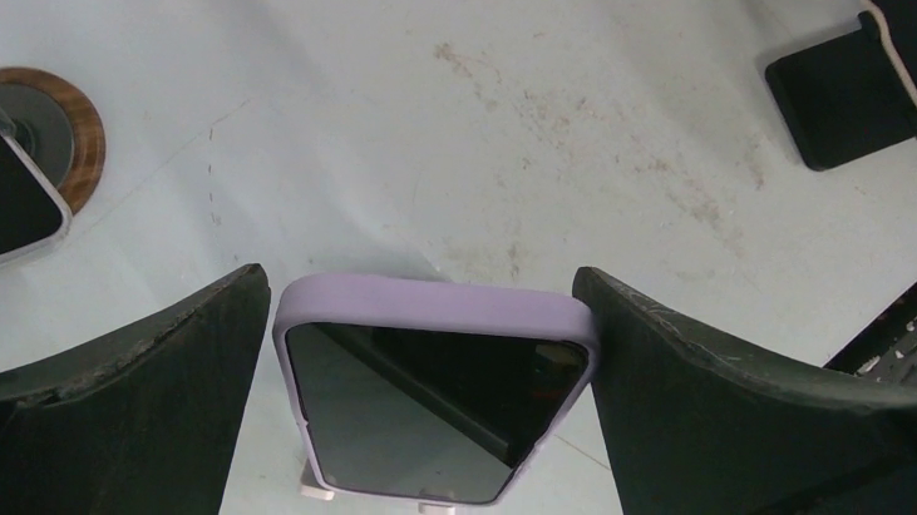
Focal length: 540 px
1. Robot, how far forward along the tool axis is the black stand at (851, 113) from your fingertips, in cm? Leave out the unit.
15.7
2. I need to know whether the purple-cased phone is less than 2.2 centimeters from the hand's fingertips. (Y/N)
N
